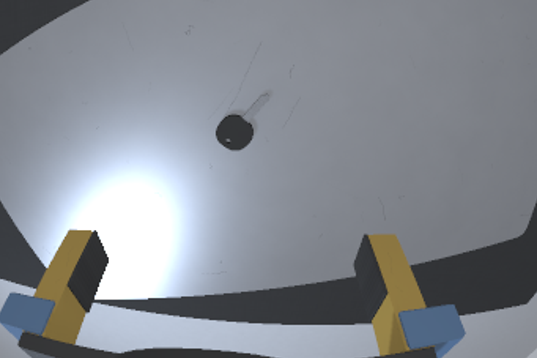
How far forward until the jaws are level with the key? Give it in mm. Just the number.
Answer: 127
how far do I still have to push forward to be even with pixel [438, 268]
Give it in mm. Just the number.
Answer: 116
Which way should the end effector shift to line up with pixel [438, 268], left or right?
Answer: right
